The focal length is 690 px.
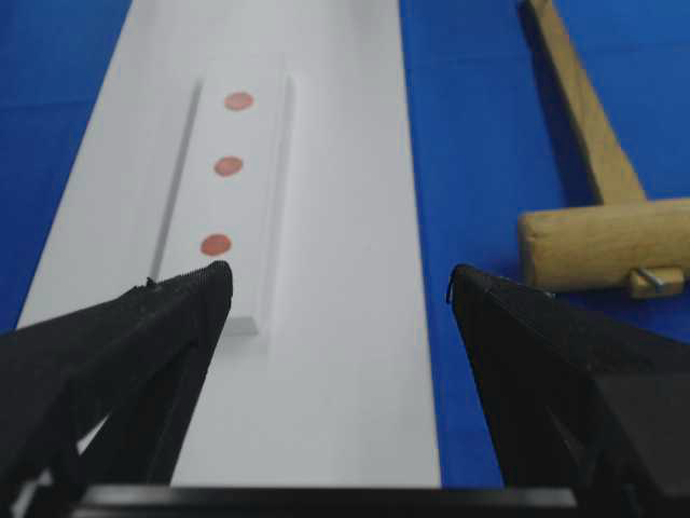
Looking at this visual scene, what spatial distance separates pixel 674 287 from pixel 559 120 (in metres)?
0.153

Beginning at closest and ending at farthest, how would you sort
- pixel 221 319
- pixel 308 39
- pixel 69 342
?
pixel 69 342 → pixel 221 319 → pixel 308 39

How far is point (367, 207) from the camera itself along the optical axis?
1.324 ft

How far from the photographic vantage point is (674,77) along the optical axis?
452 millimetres

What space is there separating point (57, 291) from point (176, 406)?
0.934ft

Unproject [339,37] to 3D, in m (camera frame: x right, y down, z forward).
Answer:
(0.004, -0.164, 0.516)

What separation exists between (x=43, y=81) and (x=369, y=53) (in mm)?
251

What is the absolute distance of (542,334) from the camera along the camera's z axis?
0.358 feet

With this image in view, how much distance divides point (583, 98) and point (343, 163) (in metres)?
0.154

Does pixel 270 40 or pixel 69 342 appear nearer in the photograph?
pixel 69 342

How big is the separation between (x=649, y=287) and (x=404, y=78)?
0.230m

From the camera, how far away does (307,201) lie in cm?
41.2

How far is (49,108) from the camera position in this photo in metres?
0.504

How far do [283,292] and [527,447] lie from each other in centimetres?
25.3

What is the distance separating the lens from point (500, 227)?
0.386 meters

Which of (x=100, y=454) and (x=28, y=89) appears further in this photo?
(x=28, y=89)

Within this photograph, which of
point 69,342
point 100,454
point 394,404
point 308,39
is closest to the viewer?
point 69,342

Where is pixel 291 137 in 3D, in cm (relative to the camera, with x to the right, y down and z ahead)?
(-2.7, -7.7, 44.9)

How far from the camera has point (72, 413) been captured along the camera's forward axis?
9.1 centimetres

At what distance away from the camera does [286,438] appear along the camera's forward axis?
0.317m

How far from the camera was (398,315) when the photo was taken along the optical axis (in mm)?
354

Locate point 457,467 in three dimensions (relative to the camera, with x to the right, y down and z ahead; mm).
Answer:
(55, 93, 301)

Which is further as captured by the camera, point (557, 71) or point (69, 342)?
point (557, 71)
